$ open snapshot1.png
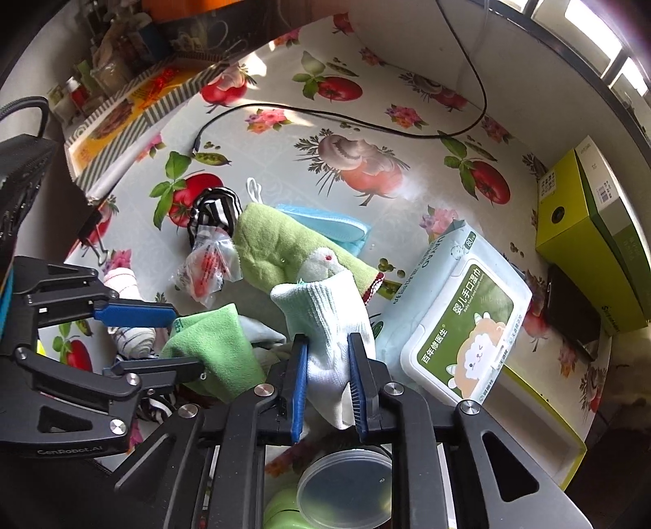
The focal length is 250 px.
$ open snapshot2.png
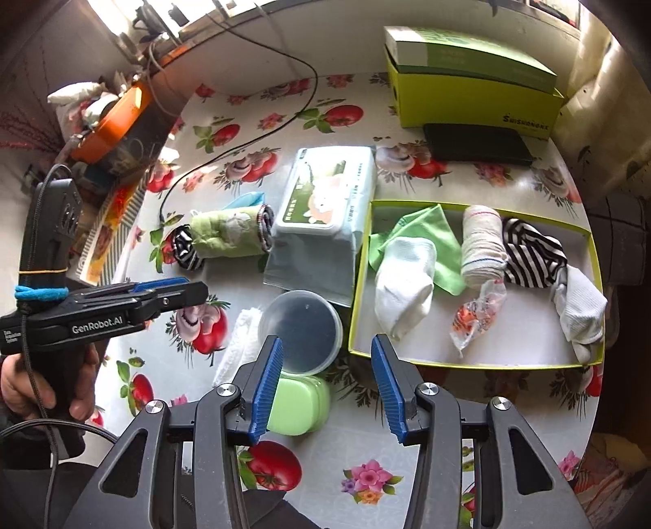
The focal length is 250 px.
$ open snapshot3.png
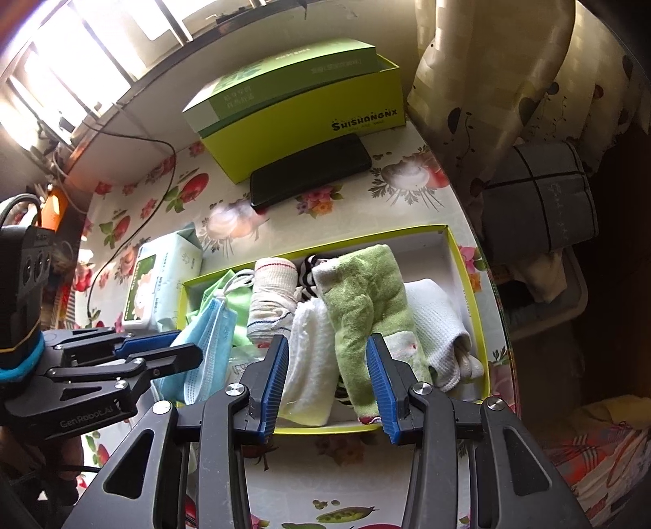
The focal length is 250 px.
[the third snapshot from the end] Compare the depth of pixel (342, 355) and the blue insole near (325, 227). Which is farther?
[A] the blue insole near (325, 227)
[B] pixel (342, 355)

A

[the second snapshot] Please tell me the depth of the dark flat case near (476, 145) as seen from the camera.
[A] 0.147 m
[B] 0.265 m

B

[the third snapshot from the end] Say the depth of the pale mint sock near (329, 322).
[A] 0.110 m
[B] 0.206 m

A

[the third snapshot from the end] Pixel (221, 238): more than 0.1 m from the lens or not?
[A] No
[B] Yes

B

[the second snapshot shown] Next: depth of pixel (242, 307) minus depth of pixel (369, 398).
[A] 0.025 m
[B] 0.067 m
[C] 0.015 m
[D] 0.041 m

B

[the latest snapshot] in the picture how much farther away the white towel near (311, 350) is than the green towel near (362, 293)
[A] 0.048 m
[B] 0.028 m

B

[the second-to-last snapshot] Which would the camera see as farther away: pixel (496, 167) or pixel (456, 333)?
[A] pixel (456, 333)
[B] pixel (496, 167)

B

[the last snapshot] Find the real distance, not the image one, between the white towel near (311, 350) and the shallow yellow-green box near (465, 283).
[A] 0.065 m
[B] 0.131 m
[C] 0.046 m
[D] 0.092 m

B

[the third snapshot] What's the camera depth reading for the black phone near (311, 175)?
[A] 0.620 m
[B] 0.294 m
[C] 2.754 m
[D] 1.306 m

B

